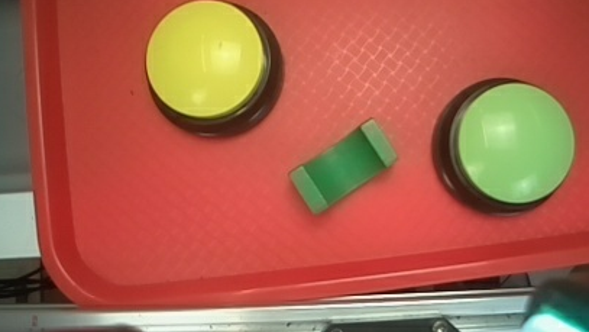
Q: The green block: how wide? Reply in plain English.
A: I'd estimate 30 mm.
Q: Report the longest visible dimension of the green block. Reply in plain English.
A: 61 mm.
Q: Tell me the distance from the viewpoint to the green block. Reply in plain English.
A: Roughly 295 mm.
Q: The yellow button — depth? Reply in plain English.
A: It's about 279 mm away.
